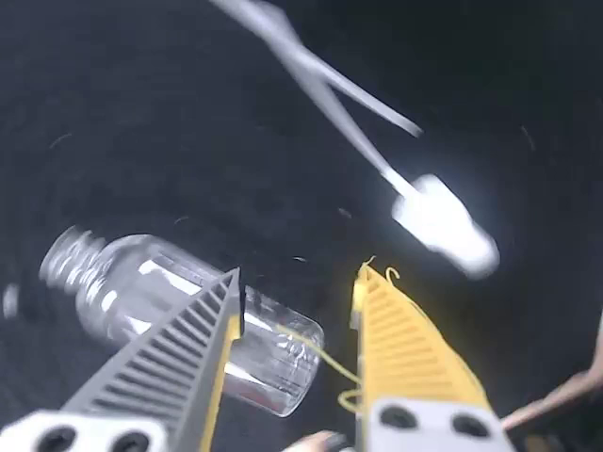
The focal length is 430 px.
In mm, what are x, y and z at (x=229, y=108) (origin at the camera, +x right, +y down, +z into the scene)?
(-25, -46, 176)

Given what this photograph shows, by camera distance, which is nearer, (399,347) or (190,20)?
(399,347)

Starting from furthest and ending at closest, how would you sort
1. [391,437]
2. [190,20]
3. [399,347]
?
[190,20] > [399,347] > [391,437]

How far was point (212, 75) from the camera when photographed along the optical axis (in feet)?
0.568

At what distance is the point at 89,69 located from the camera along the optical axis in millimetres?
173

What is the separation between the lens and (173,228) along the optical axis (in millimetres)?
191

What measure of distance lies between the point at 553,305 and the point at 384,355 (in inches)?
5.72

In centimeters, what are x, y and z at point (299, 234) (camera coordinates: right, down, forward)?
(0.4, 0.7, 19.1)

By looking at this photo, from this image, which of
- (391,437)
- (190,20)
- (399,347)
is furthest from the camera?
(190,20)

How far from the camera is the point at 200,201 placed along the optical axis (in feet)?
0.615

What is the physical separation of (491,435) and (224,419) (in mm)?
178

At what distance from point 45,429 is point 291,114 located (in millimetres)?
139

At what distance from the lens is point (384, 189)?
0.608 feet

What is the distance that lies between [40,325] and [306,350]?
12.9cm

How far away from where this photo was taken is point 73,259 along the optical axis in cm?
19.6

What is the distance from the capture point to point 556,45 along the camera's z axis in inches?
6.75

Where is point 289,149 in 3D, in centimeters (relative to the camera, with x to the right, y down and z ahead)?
(0.0, -3.0, 18.1)

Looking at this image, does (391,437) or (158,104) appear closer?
(391,437)

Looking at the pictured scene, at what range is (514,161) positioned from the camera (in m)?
0.182

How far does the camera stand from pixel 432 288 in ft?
0.652

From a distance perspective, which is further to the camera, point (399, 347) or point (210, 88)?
point (210, 88)

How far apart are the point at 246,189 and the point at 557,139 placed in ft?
0.441

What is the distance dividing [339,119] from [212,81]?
0.178 feet
